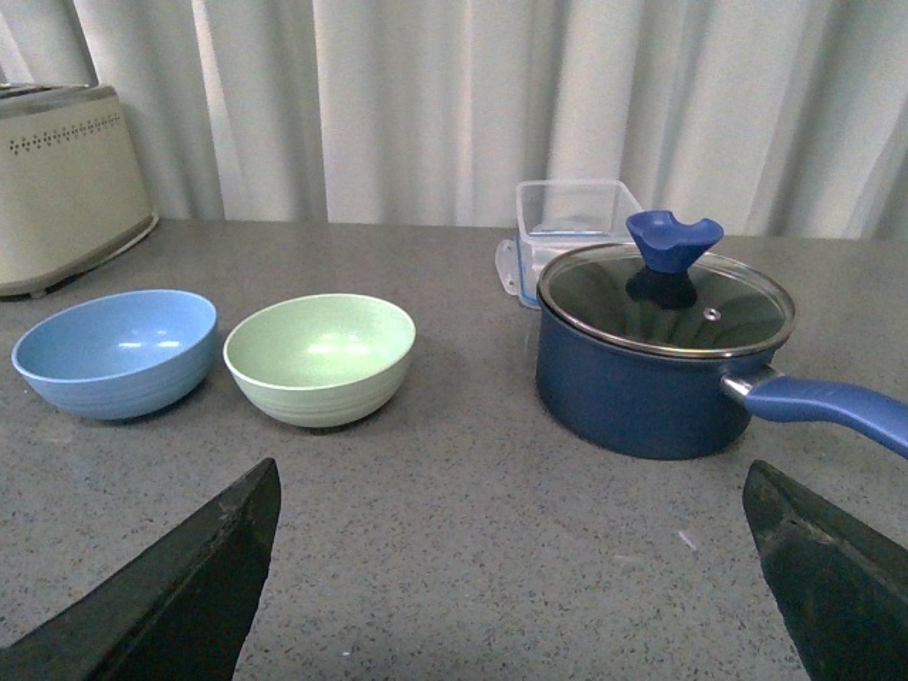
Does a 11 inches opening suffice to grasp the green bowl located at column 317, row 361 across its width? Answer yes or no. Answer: yes
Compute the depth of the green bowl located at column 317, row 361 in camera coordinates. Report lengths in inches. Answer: The camera sees the green bowl located at column 317, row 361 at a depth of 18.1 inches.
